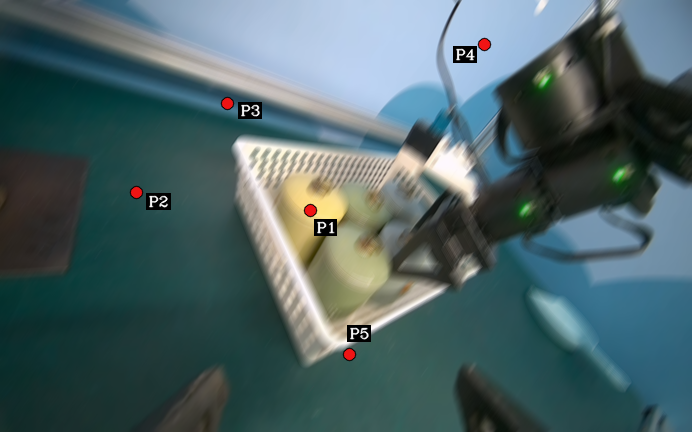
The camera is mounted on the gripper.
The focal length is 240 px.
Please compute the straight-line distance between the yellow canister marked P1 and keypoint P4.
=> roughly 59.2 cm
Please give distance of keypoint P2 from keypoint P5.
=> roughly 29.6 cm
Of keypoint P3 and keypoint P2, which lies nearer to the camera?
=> keypoint P2
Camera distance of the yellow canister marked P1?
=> roughly 25.7 cm
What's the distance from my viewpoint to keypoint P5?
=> roughly 27.5 cm
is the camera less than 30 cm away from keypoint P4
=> no
